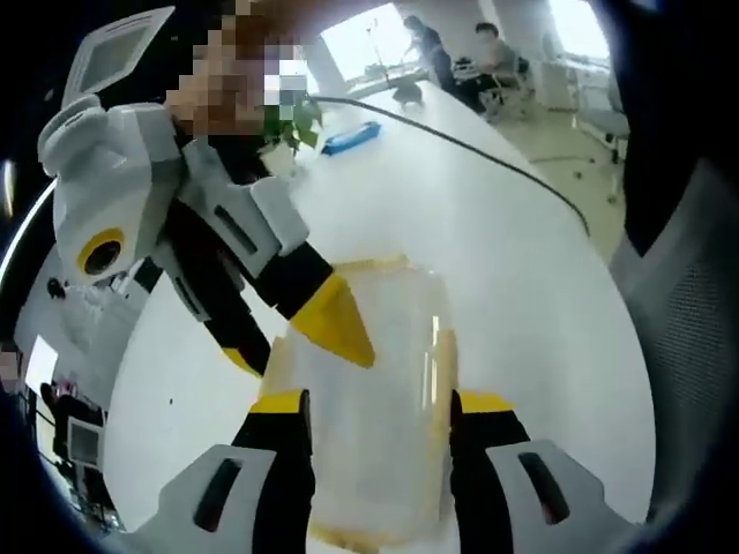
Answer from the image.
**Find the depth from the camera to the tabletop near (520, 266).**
21 centimeters.

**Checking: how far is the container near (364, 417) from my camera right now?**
17 centimeters.

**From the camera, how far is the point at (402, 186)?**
37 centimeters.

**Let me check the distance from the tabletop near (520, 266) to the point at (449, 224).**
10 centimeters.

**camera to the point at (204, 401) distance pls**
23 centimeters.

